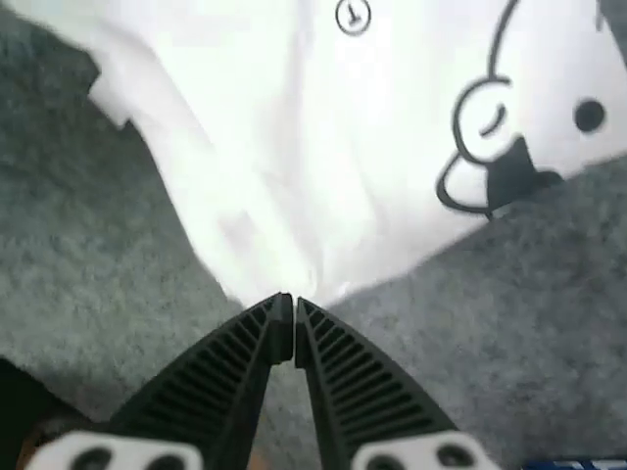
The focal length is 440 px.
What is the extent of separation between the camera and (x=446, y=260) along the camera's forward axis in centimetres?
19.8

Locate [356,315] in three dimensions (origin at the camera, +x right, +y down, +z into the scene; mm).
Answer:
(16, 38, 211)

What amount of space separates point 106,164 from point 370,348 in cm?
13.6

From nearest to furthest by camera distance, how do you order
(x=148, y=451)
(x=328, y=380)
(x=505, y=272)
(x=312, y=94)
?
(x=148, y=451) → (x=328, y=380) → (x=312, y=94) → (x=505, y=272)

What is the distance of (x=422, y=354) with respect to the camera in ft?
0.725

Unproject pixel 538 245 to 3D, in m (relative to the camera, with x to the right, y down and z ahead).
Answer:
(0.094, 0.004, 0.194)

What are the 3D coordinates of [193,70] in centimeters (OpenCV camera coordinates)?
(-4.8, -6.1, 16.5)

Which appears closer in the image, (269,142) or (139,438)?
(139,438)

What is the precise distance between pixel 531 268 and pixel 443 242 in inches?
1.69

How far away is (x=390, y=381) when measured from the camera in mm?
94

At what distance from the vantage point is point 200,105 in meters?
0.170

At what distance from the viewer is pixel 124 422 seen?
80mm

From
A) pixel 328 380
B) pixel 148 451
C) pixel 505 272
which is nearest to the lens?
pixel 148 451

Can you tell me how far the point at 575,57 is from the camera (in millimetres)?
163

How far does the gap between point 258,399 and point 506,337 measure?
0.151m

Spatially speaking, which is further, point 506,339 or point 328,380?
point 506,339

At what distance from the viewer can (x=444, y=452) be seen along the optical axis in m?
0.075

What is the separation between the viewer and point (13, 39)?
160 mm

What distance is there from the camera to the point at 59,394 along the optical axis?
0.763 ft

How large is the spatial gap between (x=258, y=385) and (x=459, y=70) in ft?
0.431

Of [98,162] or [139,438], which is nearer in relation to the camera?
[139,438]

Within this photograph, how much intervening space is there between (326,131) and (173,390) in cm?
11.5

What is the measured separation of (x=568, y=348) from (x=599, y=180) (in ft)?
0.281
